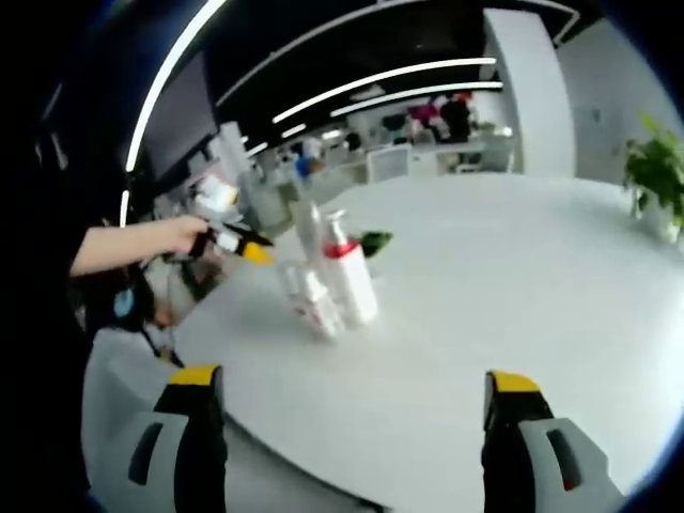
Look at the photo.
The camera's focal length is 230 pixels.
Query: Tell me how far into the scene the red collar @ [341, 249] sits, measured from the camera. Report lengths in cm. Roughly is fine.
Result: It's roughly 26 cm from the lens.
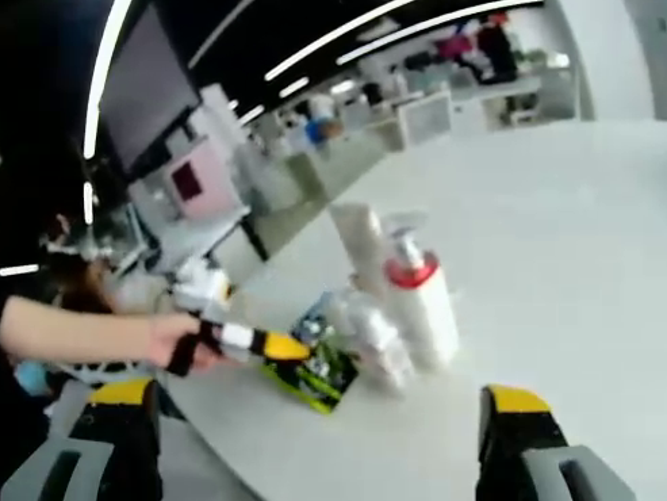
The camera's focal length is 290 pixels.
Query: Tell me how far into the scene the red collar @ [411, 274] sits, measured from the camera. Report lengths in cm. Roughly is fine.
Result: It's roughly 22 cm from the lens.
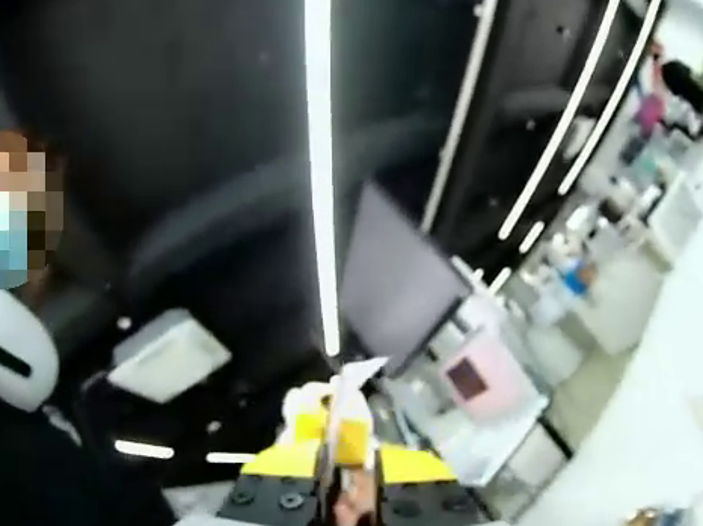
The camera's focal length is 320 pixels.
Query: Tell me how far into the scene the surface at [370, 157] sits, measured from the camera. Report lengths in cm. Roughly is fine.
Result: It's roughly 285 cm from the lens.
